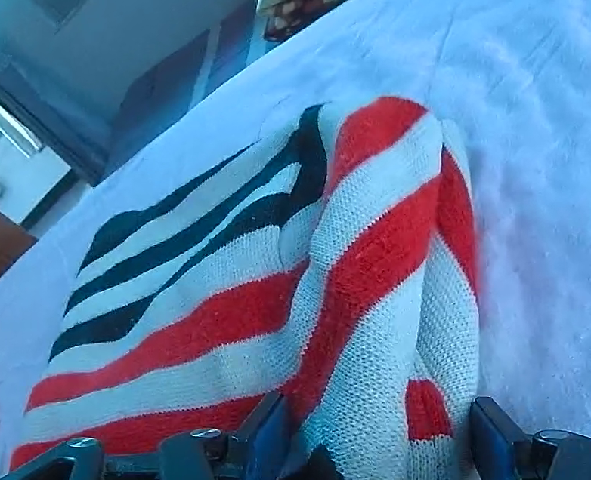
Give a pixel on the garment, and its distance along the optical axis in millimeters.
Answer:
(232, 296), 185 millimeters

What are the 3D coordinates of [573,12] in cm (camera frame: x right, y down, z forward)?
(12.2, -10.6, 21.9)

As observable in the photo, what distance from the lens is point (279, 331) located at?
0.508 feet

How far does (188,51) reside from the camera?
174.2 cm

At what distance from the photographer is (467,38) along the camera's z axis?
0.262 meters

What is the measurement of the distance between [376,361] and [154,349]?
106mm

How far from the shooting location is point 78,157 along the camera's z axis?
1961 mm

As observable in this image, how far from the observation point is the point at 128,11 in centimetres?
174.5

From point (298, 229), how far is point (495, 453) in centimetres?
11.2

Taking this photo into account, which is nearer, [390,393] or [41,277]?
[390,393]

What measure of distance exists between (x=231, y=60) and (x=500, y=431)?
54.19 inches

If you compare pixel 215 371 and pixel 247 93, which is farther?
pixel 247 93

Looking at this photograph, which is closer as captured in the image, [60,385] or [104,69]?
[60,385]

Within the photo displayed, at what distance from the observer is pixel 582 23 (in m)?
0.211

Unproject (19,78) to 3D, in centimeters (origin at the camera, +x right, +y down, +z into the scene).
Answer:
(-98.5, -57.2, 176.3)

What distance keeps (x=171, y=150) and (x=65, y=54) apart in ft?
5.555

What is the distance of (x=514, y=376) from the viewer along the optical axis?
0.491 feet

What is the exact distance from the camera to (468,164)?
0.212 m
